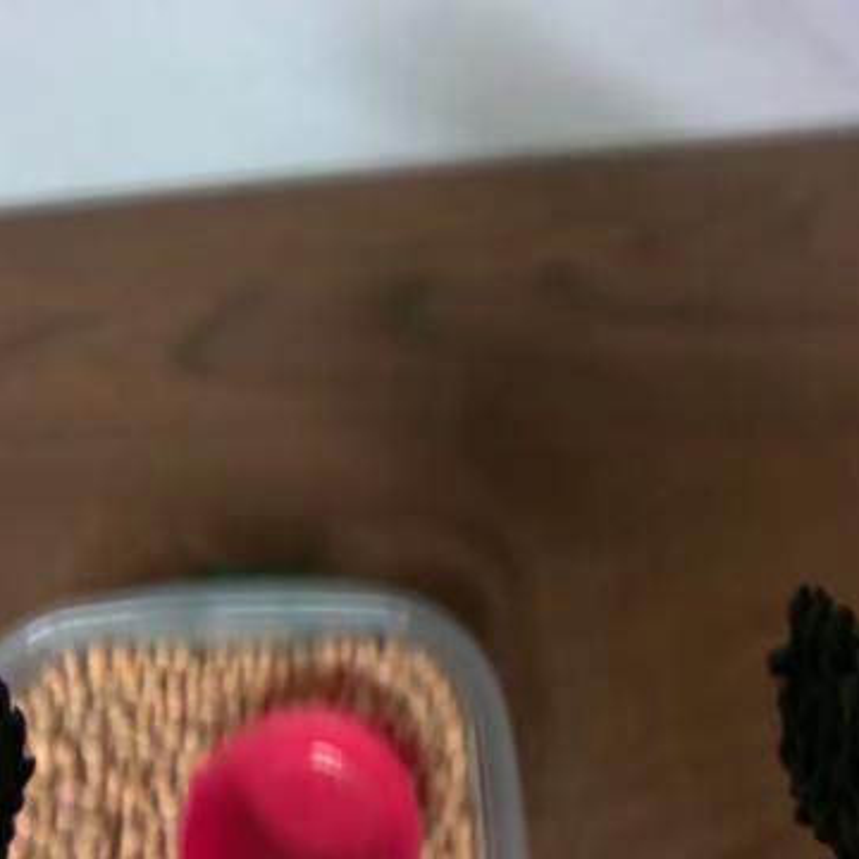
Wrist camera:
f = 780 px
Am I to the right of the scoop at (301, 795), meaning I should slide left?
Yes.
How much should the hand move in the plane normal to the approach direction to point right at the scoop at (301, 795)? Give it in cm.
Left: 2.0 cm, then down: 11.5 cm.
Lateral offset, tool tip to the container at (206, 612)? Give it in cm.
Left: 5.0 cm.
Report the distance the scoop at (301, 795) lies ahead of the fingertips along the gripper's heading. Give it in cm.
Roughly 8.3 cm.
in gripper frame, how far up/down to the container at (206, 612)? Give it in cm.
Down: 7.6 cm.
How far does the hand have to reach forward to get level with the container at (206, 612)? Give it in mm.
Roughly 115 mm.
